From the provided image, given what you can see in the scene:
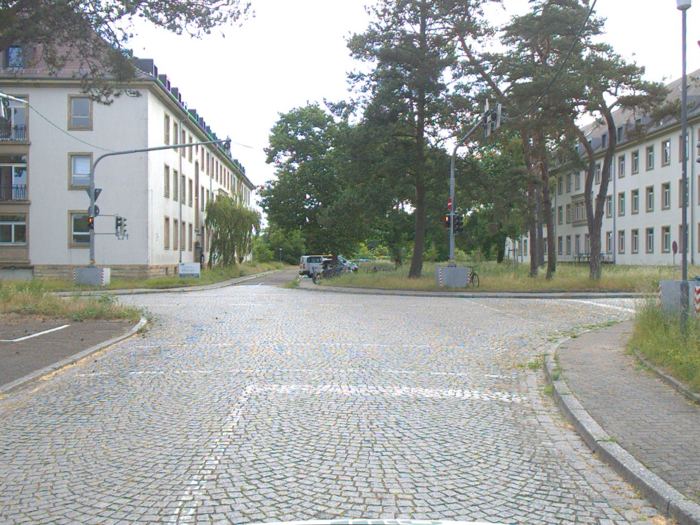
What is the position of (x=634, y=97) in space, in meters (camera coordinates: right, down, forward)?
(12.26, -6.77, 30.43)

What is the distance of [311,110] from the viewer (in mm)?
54448

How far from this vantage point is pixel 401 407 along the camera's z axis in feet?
24.1

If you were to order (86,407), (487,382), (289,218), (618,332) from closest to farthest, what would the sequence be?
(86,407)
(487,382)
(618,332)
(289,218)

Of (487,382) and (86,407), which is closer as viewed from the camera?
(86,407)

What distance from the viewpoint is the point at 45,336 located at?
1340 centimetres

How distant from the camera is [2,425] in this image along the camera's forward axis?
6769 millimetres

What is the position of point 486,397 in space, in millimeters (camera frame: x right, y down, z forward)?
(1557, 1470, 8057)

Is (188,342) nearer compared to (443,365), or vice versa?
(443,365)

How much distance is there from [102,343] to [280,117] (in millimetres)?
42937

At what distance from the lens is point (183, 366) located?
33.1 feet

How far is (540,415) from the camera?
288 inches

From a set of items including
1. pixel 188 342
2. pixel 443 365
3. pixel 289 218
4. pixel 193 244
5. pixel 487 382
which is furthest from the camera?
pixel 193 244

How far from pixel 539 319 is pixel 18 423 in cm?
1470

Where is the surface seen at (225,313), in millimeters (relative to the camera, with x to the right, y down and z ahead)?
(-3443, 1336, 19579)

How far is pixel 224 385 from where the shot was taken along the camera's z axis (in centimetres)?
854

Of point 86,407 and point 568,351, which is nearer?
point 86,407

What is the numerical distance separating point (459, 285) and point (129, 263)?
21824 millimetres

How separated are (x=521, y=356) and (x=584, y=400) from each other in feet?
13.8

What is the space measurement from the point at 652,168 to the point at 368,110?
3554cm

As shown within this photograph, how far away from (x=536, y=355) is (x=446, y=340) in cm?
209

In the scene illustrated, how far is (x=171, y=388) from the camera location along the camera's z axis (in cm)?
835

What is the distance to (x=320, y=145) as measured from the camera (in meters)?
52.5
